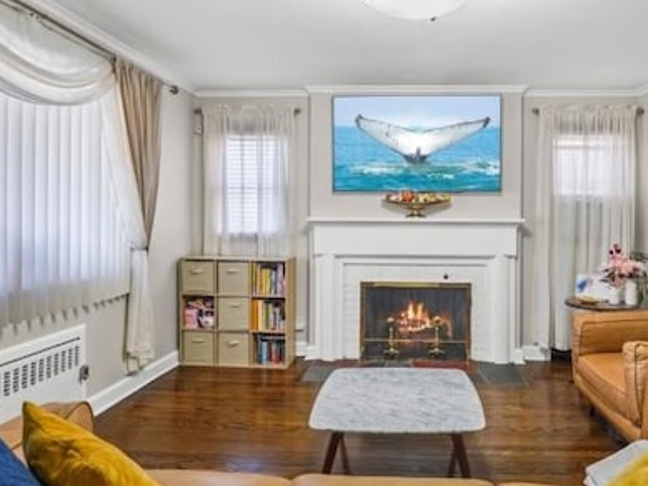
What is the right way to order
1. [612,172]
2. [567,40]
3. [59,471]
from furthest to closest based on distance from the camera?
1. [612,172]
2. [567,40]
3. [59,471]

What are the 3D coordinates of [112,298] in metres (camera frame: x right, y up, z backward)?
(-1.38, -0.37, -3.48)

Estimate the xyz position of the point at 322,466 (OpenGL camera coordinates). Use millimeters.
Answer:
(9, -1093, -2354)

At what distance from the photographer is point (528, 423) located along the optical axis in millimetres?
2752

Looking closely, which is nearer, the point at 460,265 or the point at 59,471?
the point at 59,471

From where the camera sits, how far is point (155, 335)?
157 inches

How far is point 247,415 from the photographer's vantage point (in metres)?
3.15

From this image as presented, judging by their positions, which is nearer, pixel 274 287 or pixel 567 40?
pixel 567 40

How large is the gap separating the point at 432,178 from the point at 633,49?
179cm

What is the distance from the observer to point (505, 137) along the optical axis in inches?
156

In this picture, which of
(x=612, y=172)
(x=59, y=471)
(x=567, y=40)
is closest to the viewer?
(x=59, y=471)

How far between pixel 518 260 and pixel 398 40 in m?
2.14

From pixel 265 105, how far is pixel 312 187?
859 millimetres

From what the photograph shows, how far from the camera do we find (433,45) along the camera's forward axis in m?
3.10

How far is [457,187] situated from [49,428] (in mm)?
3574

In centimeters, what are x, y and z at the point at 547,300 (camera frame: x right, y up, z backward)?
(197, -51, -393)

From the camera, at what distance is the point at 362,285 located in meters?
4.18

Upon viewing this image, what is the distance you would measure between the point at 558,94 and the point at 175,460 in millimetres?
3943

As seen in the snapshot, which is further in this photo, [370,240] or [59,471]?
[370,240]

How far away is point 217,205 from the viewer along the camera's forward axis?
4462mm

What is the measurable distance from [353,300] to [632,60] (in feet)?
9.41

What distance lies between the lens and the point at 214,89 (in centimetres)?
450

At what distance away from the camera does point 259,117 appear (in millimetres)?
4394
